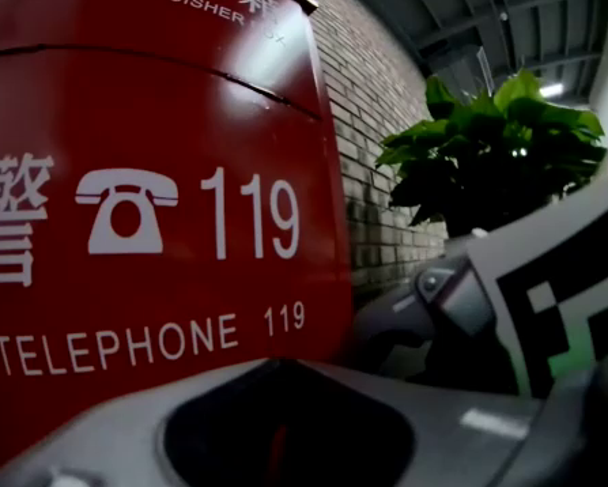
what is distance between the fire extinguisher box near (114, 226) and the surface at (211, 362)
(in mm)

About 80 mm

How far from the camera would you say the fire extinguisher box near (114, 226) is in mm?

About 66 mm

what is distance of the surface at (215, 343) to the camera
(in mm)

About 90 mm

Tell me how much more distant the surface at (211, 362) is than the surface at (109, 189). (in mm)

About 22 mm

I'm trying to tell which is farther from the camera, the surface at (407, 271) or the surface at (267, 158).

The surface at (407, 271)

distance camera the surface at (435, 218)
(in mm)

About 587 mm

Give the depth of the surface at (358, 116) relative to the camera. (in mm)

About 631 mm

